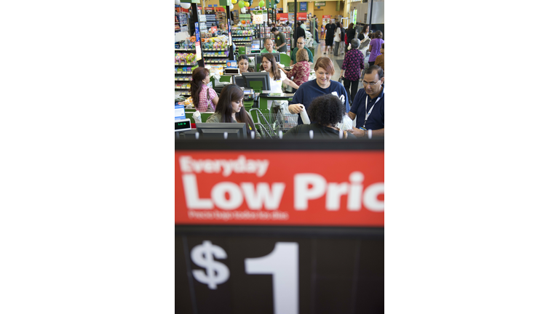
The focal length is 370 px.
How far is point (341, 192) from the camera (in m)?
1.260
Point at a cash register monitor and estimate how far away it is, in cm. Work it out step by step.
Position in the image: (221, 129)
Edge pixels: (196, 129), (246, 131)
Apparent span = √((246 − 196)² + (131 − 129)²) = 50 px
Actual span ≈ 30.6 cm
Distance from the camera = focal length × actual span ÷ apparent span = 370 × 30.6 ÷ 50 = 226.4 cm
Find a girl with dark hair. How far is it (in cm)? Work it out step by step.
Position in the image: (322, 119)
Edge pixels: (284, 137), (343, 107)
Apparent span = √((343 − 284)² + (137 − 107)²) = 66 px
Actual span ≈ 40.5 cm
Distance from the camera = focal length × actual span ÷ apparent span = 370 × 40.5 ÷ 66 = 227.0 cm
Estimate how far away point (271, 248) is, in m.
1.342
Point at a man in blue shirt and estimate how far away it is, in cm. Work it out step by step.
Position in the image: (370, 104)
Edge pixels: (364, 135), (375, 65)
Apparent span = √((375 − 364)² + (135 − 65)²) = 71 px
Actual span ≈ 54.0 cm
Distance from the camera = focal length × actual span ÷ apparent span = 370 × 54.0 ÷ 71 = 281.4 cm
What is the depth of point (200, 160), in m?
1.264
